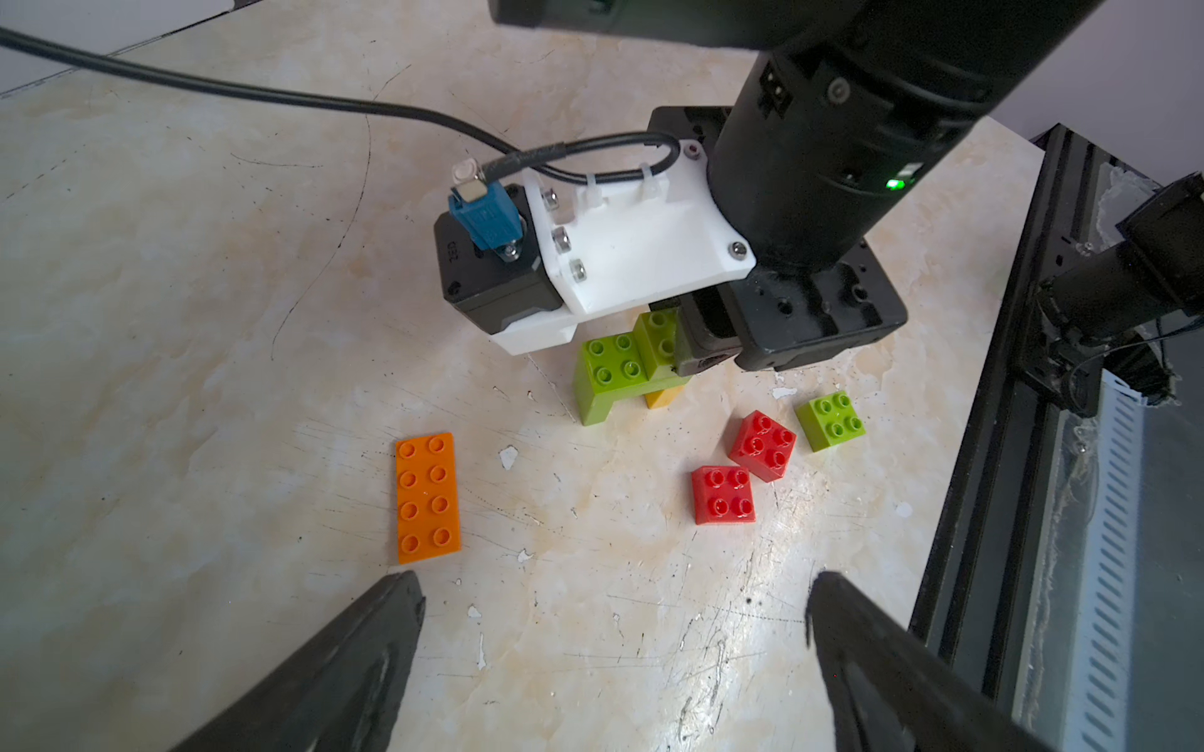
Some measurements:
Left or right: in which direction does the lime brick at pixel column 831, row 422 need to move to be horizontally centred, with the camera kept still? Left
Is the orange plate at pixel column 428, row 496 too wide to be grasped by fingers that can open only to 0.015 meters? Yes
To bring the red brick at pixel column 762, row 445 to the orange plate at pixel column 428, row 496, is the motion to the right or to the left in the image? Left
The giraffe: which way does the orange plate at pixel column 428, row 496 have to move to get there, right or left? Right
